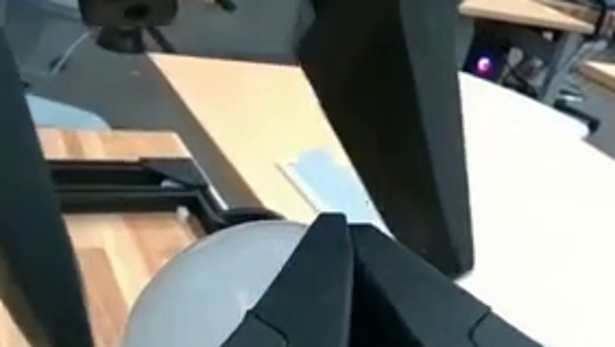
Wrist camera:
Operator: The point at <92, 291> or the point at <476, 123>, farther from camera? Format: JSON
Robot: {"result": "point at <476, 123>"}
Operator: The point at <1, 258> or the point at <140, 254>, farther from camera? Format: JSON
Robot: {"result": "point at <140, 254>"}
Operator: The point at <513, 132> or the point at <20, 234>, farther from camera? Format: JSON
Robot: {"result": "point at <513, 132>"}
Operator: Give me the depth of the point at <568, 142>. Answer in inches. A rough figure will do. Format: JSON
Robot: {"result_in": 41}
